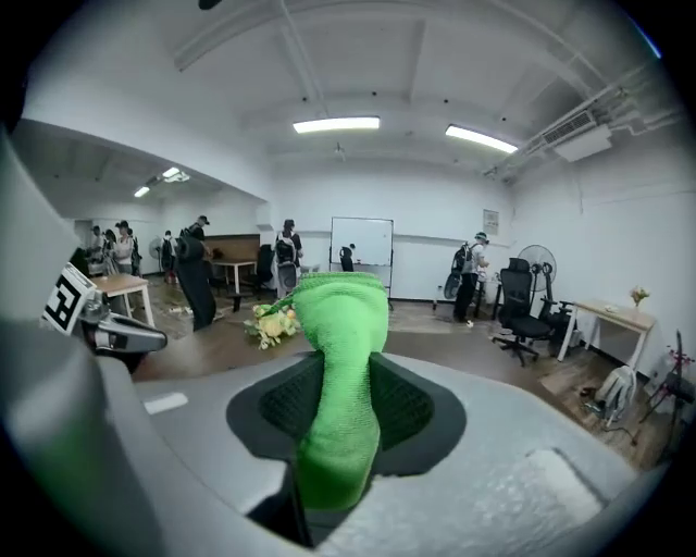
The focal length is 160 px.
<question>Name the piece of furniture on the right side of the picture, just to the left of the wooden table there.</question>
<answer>It is a black office chair with a high back.</answer>
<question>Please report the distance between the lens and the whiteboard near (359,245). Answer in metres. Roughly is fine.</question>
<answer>3.1m</answer>
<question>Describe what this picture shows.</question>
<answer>A fisheye view from a gripper holding a green fabric item, with a white-walled room behind it containing several people, tables, office chairs, a fan and a whiteboard.</answer>
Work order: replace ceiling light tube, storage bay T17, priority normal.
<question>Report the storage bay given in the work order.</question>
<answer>Bay T17</answer>
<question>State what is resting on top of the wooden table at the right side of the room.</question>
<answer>A small vase of flowers is on the wooden table.</answer>
